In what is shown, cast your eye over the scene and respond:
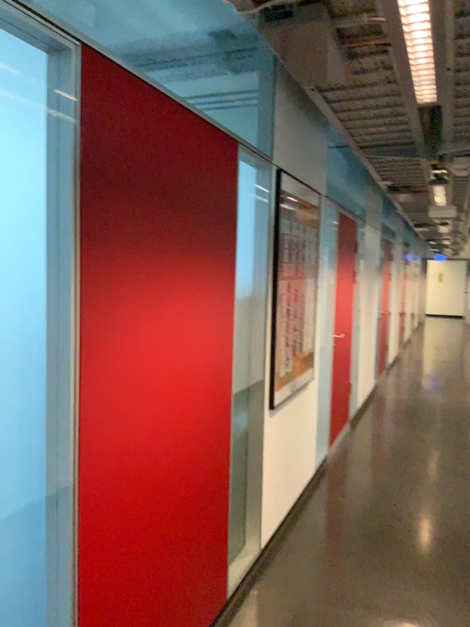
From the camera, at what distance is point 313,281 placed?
3.94 metres

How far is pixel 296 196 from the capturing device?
10.3ft

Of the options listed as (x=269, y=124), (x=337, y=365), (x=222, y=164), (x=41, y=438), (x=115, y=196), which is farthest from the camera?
(x=337, y=365)

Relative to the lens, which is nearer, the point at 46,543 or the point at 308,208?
the point at 46,543

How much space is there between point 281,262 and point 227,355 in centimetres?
82

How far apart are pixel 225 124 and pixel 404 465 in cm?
316

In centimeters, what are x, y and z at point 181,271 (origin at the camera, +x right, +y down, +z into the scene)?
(-19, -12, 188)

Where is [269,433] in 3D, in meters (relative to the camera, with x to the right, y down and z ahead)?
(0.20, 0.72, 2.96)

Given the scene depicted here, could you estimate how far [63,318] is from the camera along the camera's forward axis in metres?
1.34

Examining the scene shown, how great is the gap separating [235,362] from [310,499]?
1.52 metres

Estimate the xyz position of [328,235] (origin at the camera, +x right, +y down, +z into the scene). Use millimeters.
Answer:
(773, -587, 4301)

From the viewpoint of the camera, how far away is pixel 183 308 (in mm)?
1913

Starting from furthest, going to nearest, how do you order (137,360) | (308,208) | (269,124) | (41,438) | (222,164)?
(308,208) → (269,124) → (222,164) → (137,360) → (41,438)

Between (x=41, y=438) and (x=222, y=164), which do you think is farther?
(x=222, y=164)

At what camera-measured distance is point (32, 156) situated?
1306 millimetres

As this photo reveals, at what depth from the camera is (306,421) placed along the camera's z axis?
3.79 meters

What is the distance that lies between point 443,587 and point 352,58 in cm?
253

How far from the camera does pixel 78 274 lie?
4.41ft

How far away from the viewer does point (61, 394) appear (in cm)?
136

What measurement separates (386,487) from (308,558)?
3.91 feet

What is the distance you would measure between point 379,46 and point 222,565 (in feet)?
7.51

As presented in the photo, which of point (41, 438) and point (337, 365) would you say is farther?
point (337, 365)

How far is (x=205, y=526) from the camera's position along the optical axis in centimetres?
222
